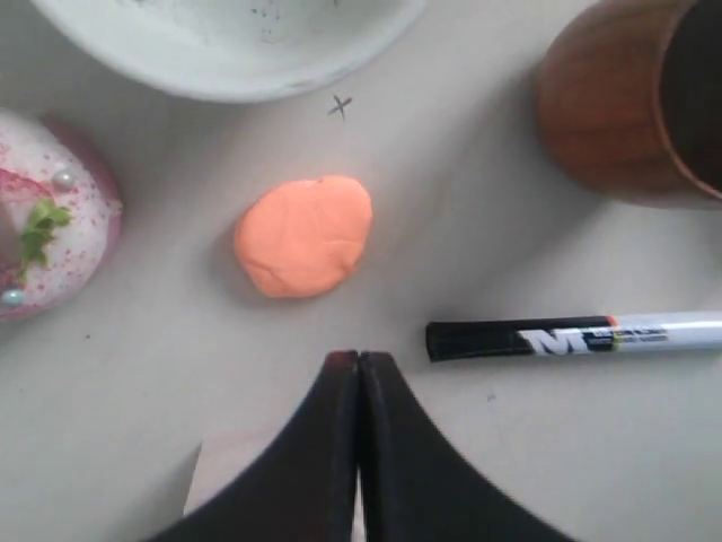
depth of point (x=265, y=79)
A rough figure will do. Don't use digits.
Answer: Fifteen centimetres.
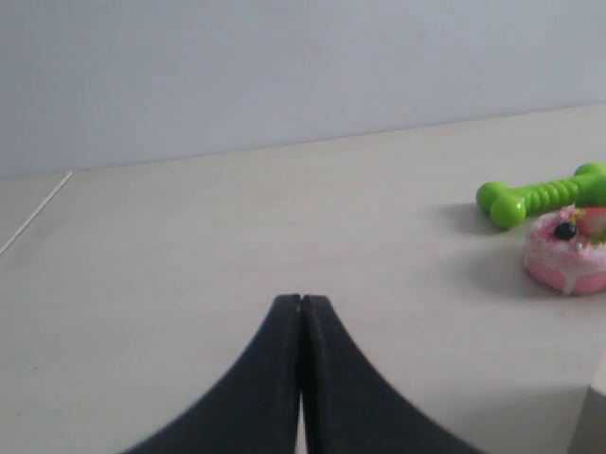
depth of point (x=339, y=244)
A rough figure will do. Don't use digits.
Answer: Forty-six centimetres.
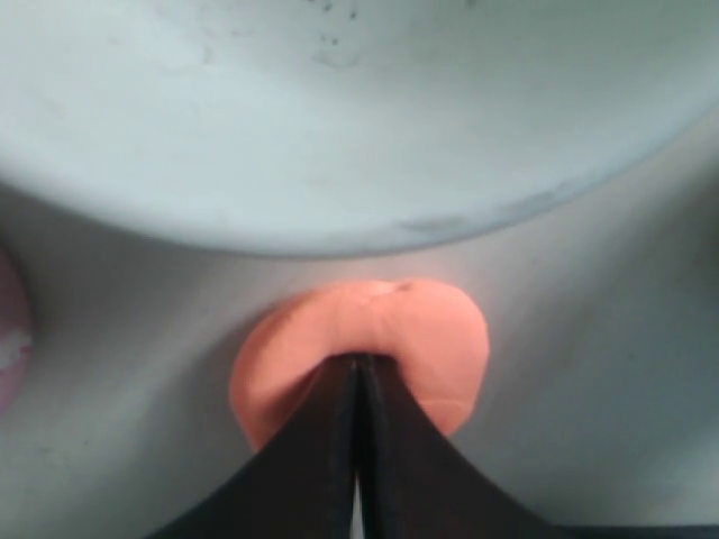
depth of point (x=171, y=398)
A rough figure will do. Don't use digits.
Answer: Eleven centimetres.
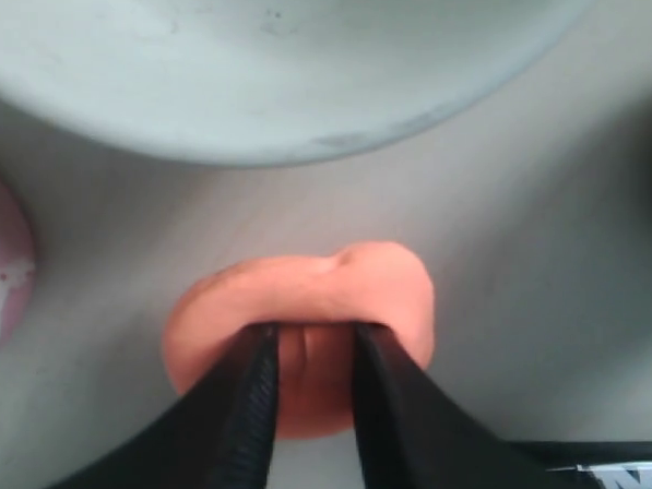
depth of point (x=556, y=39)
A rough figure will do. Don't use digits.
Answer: Eight centimetres.
